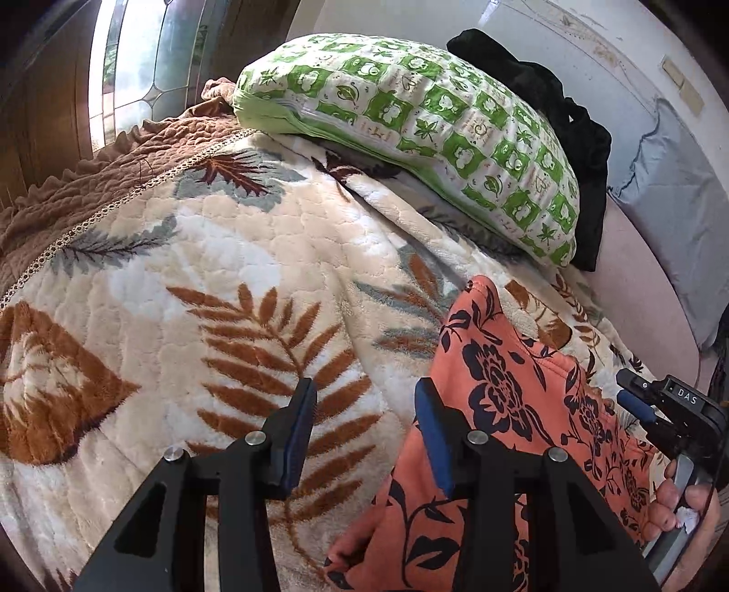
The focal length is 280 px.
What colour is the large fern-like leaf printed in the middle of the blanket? The fern-like leaf is rusty brown.
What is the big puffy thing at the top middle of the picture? A pillow
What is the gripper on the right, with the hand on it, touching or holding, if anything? Orange floral fabric
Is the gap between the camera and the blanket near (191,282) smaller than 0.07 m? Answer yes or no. No
